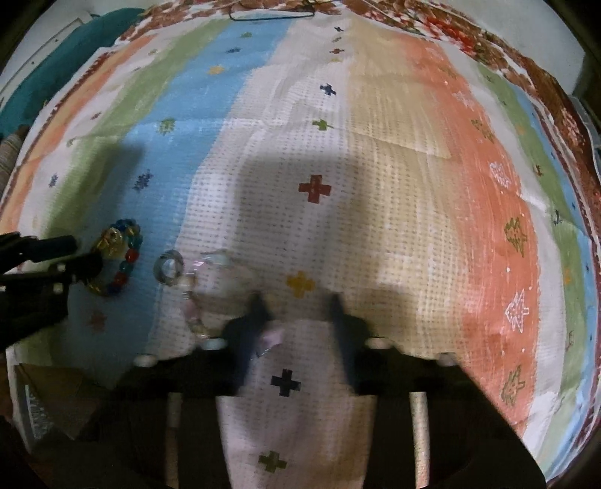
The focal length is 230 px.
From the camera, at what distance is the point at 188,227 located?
0.137 meters

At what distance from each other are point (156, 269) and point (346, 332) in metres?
0.120

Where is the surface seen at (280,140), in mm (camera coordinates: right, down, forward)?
(-14, -77, 157)

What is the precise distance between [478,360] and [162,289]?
0.714ft

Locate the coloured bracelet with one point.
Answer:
[122, 259]

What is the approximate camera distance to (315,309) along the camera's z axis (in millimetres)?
121

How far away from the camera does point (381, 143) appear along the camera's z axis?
0.159m

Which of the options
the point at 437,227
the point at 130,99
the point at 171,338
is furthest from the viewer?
the point at 130,99

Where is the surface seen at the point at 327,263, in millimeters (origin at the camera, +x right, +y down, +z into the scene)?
(16, 10, 129)

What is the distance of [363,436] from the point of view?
94 millimetres

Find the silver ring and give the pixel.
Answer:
[169,268]

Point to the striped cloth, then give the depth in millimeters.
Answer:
[375, 150], 155 millimeters

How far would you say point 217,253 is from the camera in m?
0.131

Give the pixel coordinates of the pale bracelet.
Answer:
(197, 301)

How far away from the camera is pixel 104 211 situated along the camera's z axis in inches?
5.65

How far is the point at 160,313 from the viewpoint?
0.392 feet

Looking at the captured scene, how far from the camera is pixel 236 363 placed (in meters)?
0.073

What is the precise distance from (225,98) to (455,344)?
272mm

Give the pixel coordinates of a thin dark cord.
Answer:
(271, 15)

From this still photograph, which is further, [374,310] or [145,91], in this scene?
[145,91]

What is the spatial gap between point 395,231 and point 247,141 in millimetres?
122
